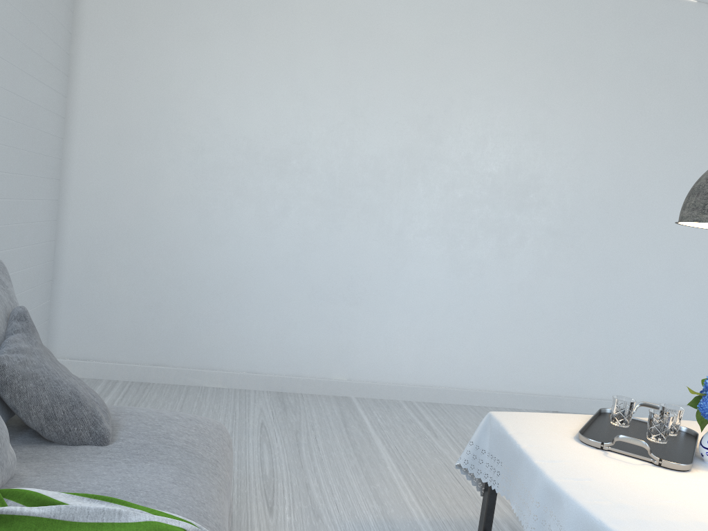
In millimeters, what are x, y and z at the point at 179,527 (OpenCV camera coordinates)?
(-483, 693, 1695)

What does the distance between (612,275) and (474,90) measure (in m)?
2.01

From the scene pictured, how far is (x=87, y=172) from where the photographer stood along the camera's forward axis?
4495mm

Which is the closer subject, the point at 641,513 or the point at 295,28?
the point at 641,513

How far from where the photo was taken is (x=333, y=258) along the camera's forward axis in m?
4.89

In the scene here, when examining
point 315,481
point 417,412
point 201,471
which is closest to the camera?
point 201,471

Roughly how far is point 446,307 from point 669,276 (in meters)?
2.07

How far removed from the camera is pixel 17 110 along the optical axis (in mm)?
3522

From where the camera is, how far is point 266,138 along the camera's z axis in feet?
15.4

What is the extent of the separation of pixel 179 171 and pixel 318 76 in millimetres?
1285

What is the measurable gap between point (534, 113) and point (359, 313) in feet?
7.19

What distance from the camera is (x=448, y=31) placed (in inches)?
191

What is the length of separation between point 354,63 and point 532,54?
1.48 meters

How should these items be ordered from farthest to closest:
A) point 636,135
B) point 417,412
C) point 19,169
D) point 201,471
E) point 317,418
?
point 636,135
point 417,412
point 317,418
point 19,169
point 201,471

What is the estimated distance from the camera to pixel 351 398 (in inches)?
196

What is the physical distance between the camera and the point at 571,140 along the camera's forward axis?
5.13 m

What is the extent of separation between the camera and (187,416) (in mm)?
2688

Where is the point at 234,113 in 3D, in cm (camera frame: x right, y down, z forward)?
(-91, -123, 463)

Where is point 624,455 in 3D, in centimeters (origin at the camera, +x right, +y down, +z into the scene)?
(100, 66, 226)

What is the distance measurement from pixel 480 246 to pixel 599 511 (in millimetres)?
3474

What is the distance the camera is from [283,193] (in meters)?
4.77

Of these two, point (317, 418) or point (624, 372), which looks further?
point (624, 372)

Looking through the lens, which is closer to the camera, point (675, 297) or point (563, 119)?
point (563, 119)
